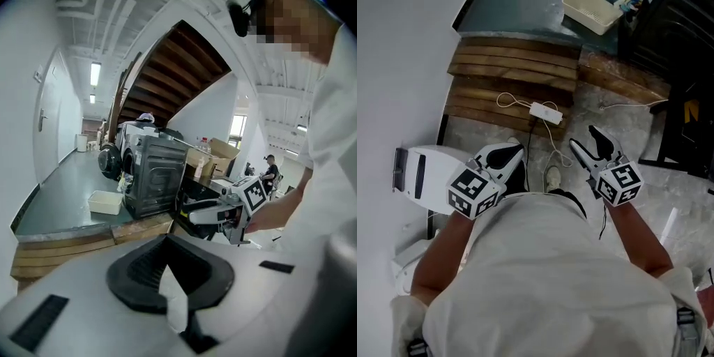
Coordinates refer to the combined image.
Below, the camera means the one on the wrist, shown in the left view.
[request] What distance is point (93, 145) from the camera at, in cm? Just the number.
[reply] 413.0
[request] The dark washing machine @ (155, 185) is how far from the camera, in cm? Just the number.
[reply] 100.7
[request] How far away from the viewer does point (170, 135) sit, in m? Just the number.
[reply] 1.954
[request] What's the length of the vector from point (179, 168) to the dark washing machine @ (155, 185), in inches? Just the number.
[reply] 12.6
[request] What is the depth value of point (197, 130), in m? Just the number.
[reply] 2.114
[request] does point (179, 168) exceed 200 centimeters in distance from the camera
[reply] No
